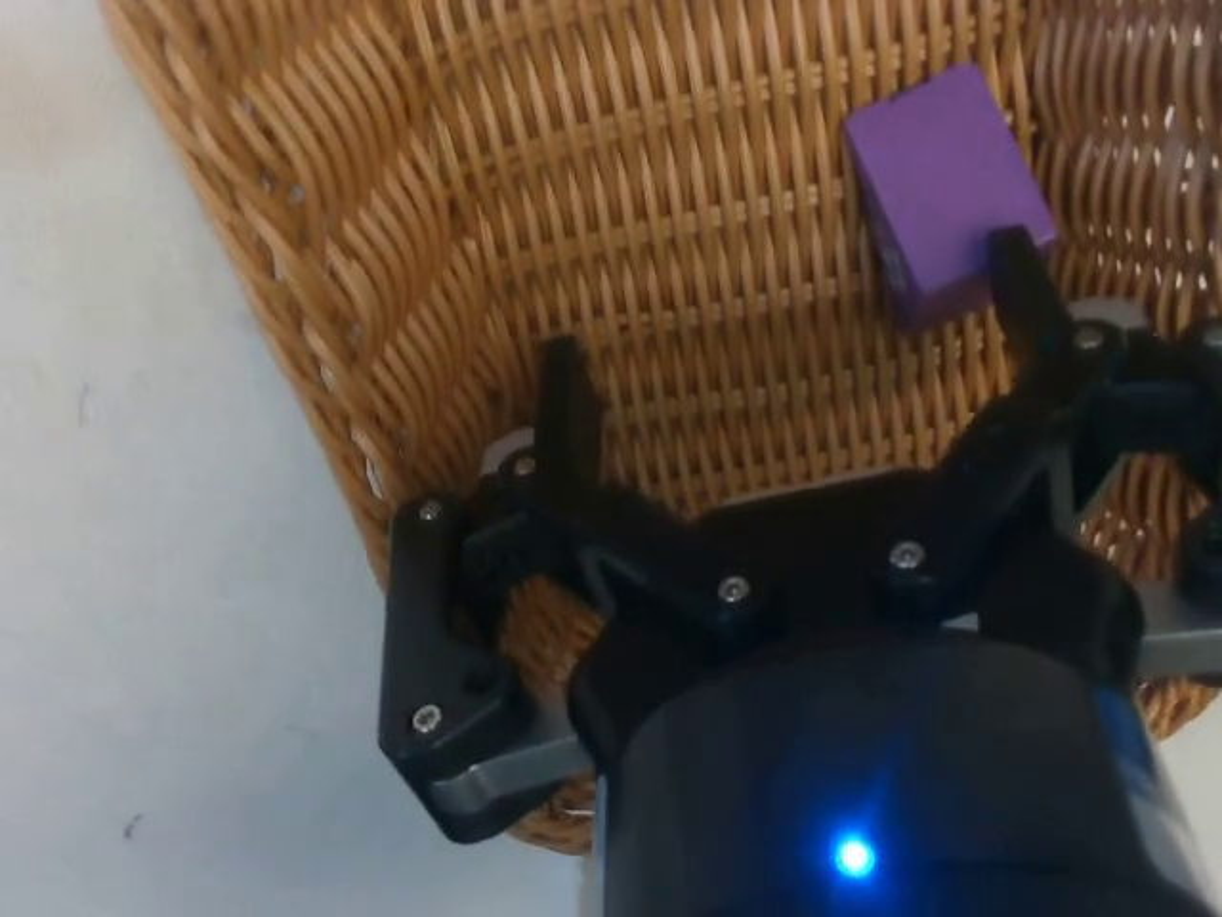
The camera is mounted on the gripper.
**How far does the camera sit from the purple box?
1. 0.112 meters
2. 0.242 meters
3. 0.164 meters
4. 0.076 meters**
2.

